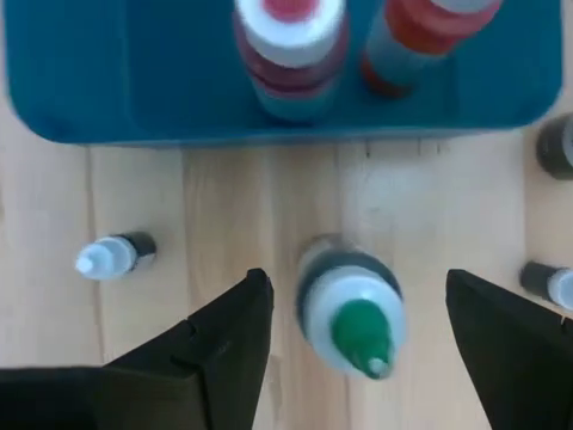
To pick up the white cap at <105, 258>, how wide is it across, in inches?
Best guess: 0.6 inches.
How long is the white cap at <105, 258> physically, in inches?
Best guess, 0.9 inches.
